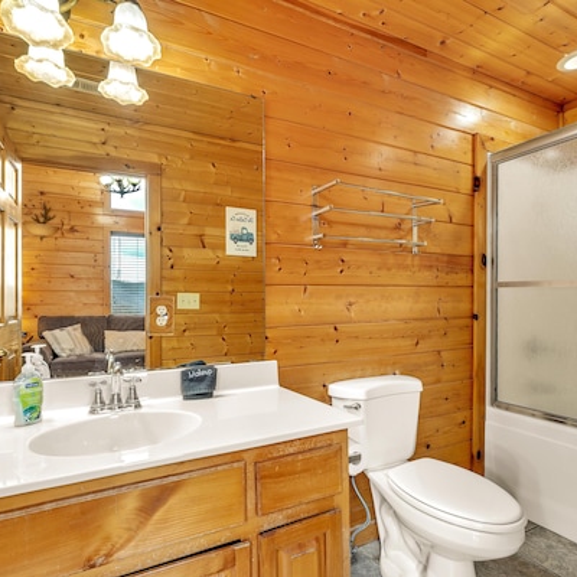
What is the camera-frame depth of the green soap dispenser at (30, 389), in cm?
113.9
